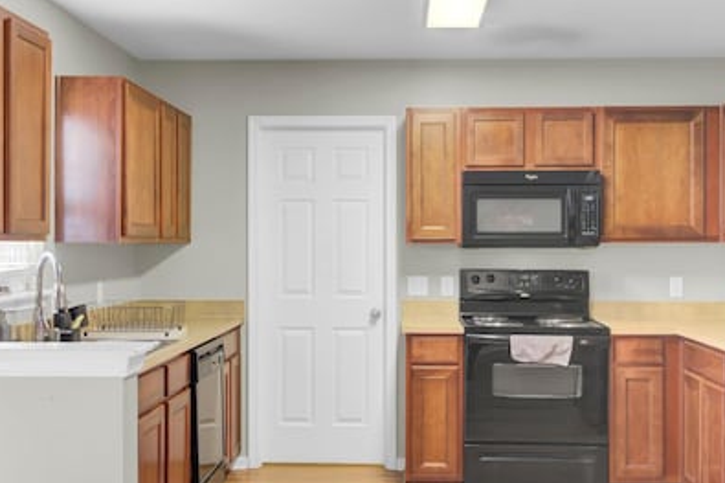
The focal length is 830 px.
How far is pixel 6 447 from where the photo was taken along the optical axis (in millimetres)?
2195

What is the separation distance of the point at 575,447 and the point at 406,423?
885 millimetres

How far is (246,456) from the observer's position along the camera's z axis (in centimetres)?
496

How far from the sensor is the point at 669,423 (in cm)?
427

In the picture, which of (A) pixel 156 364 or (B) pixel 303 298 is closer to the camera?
(A) pixel 156 364

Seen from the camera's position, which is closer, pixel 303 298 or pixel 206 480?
pixel 206 480

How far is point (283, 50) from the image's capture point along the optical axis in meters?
4.70

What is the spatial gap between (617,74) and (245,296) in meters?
2.56

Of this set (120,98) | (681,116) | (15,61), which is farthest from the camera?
(681,116)

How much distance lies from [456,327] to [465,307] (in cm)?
40

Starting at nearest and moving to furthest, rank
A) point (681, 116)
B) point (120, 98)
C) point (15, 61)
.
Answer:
point (15, 61) → point (120, 98) → point (681, 116)

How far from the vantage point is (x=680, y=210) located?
14.9 feet

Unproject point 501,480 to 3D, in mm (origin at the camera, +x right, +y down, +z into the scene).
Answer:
(727, 1242, 4274)

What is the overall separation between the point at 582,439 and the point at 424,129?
6.15 feet

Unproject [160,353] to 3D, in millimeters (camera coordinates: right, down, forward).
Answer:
(-820, 456, 3399)

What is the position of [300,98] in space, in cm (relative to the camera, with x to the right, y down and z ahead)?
(-37, -85, 497)

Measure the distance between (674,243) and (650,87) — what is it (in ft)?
3.04

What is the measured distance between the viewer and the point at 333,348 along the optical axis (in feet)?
16.4

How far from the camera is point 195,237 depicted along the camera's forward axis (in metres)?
5.02

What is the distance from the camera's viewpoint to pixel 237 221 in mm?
5005

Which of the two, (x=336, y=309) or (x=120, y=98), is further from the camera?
(x=336, y=309)

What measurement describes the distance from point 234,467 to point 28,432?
288 centimetres

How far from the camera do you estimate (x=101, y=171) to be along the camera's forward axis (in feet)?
12.5
